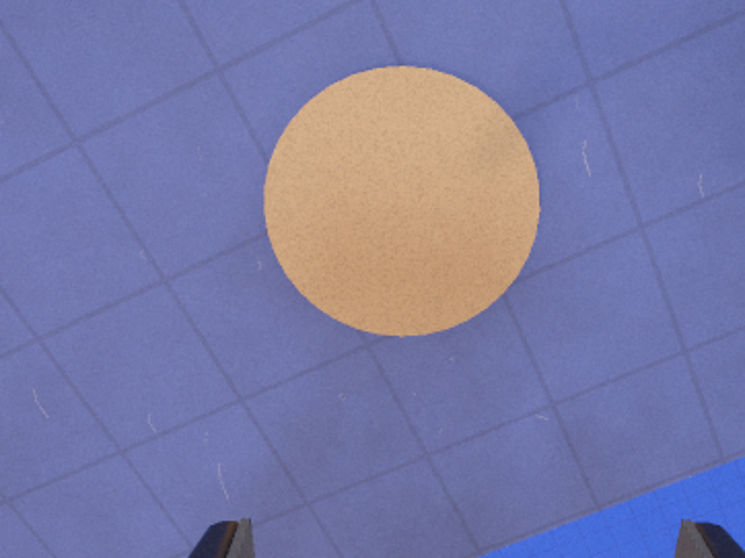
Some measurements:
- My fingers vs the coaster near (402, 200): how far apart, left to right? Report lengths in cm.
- left: 1.3 cm
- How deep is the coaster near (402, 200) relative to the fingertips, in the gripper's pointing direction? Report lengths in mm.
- 122 mm
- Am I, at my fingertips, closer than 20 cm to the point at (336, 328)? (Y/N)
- Y
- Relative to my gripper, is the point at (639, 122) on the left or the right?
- right
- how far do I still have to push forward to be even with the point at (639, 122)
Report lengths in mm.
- 128 mm
